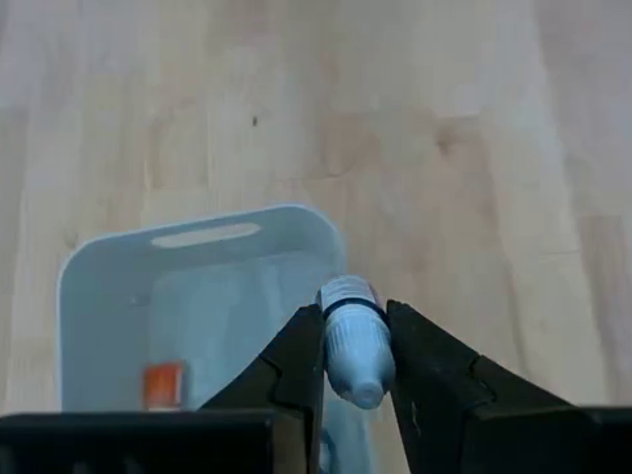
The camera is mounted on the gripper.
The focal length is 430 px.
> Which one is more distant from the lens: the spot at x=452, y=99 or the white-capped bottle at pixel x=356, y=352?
the spot at x=452, y=99
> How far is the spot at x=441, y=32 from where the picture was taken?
0.295 m
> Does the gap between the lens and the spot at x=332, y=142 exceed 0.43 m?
no
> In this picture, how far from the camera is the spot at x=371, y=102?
0.290 m
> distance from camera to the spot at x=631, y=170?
0.263 m
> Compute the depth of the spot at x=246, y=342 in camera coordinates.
0.263 m
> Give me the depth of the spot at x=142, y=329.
0.264 m
